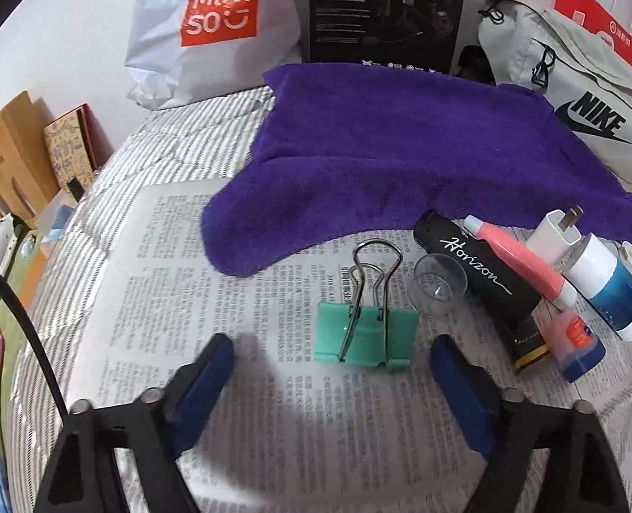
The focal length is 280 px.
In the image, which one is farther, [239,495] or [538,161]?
[538,161]

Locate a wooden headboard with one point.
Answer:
[1,163]

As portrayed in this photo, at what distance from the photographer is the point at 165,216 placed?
169mm

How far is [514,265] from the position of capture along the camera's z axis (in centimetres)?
13.4

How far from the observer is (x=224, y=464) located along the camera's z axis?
0.283 feet

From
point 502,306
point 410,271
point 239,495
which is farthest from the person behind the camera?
point 410,271

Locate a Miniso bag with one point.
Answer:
(212, 25)

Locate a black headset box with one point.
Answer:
(387, 2)

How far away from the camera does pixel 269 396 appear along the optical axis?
0.106 meters

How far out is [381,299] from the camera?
13.4 centimetres

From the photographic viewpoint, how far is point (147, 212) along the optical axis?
17.2cm

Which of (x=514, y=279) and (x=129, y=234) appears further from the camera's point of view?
(x=129, y=234)

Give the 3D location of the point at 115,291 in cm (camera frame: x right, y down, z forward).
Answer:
(-12.0, 2.0, 13.6)

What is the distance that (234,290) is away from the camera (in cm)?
13.8

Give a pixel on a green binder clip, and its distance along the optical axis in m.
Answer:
[367,333], 0.108 m

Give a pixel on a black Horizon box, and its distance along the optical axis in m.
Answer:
[479,273], 0.119 m

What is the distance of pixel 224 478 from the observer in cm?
8.2

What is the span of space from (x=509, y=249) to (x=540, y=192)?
4.9 cm

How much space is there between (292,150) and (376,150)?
0.081 meters

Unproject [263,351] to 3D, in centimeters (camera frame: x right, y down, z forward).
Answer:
(-2.4, 4.2, 11.8)

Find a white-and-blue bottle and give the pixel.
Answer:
(608,287)

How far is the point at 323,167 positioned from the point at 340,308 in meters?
0.071
